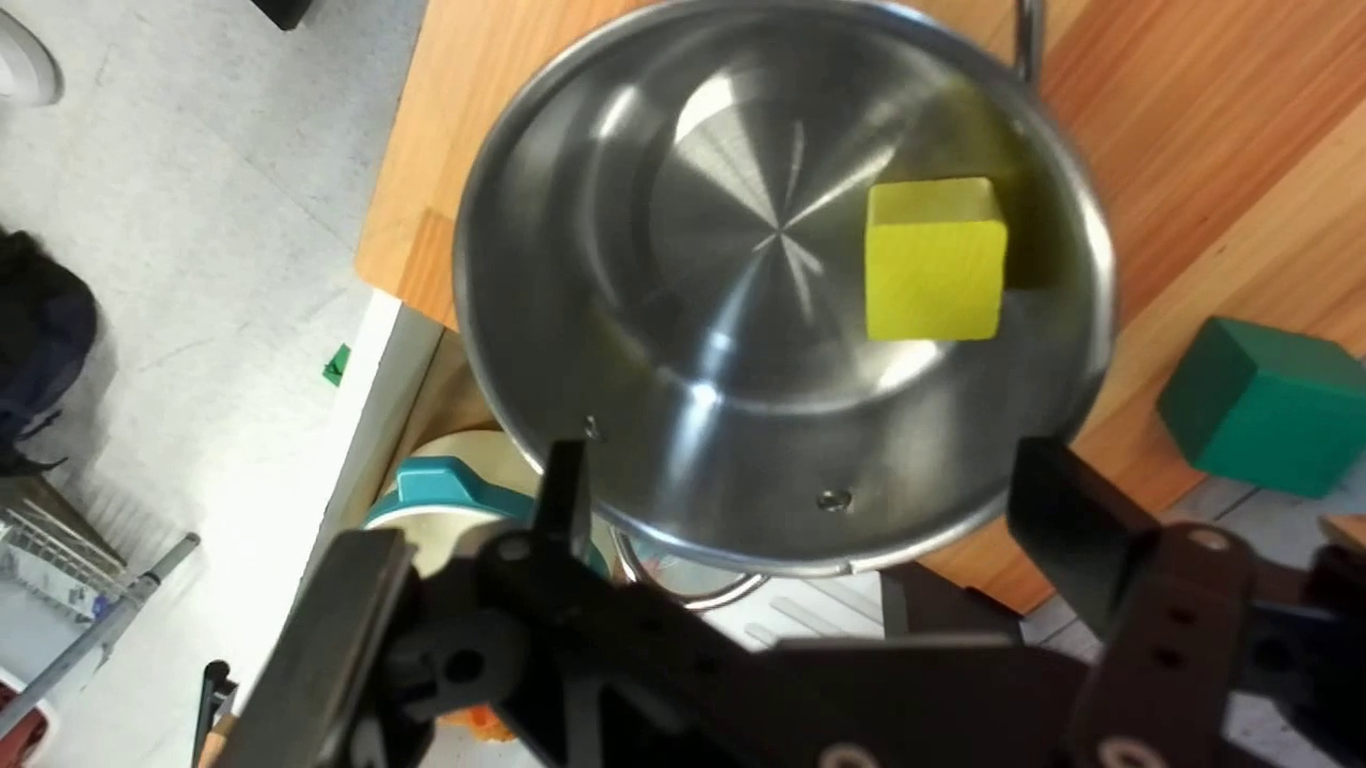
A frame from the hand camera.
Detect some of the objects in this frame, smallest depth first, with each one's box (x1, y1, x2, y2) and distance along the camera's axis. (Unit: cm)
yellow block: [865, 178, 1007, 340], 16.3 cm
green block: [1157, 318, 1366, 497], 19.3 cm
teal and white container: [363, 431, 610, 577], 34.4 cm
metal wire rack: [0, 498, 130, 623], 125.6 cm

